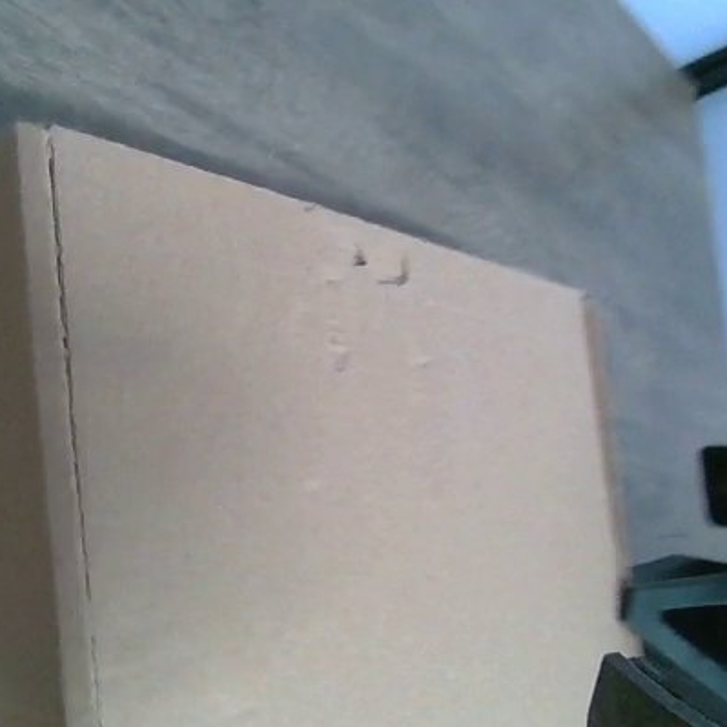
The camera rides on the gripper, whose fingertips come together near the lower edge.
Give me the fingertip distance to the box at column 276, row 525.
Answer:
7.1 cm
